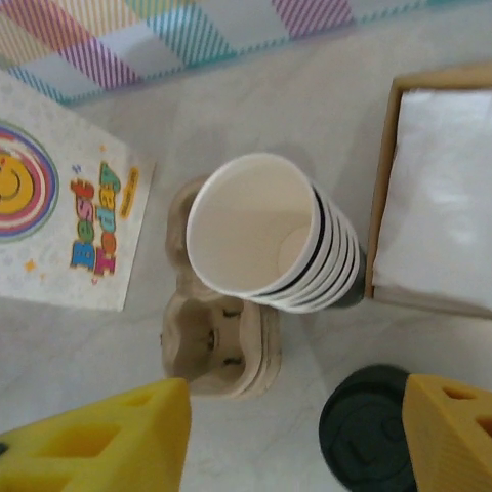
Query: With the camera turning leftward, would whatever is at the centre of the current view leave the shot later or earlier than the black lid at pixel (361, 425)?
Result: Later.
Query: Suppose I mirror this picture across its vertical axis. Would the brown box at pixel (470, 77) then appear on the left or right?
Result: Left.
